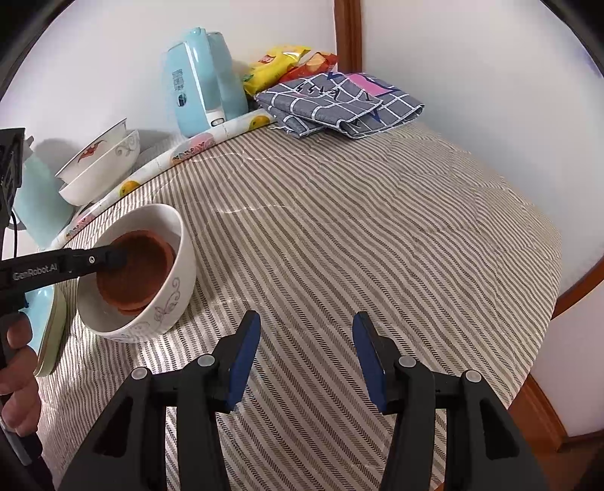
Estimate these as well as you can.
The spot at pixel (241, 137) vs the spot at pixel (182, 252), which is nearer the lens?
[A] the spot at pixel (241, 137) [B] the spot at pixel (182, 252)
Answer:
B
The spot at pixel (437, 89) vs the spot at pixel (420, 303), which is nearer the lens?
[A] the spot at pixel (420, 303) [B] the spot at pixel (437, 89)
Answer:
A
The spot at pixel (310, 306) vs the spot at pixel (322, 108), which is nearer the lens?
[A] the spot at pixel (322, 108) [B] the spot at pixel (310, 306)
Answer:
B
